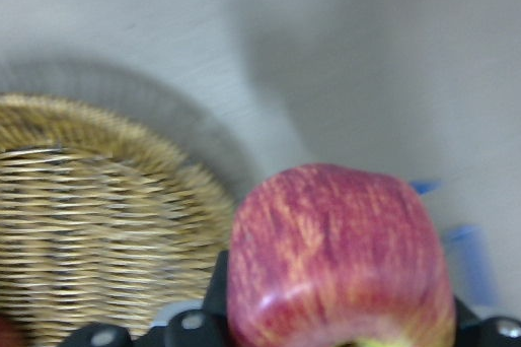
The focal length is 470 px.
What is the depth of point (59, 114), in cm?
24.0
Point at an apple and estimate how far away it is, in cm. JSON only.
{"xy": [339, 282], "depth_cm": 9.3}
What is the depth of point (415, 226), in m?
0.106
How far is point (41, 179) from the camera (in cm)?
26.8
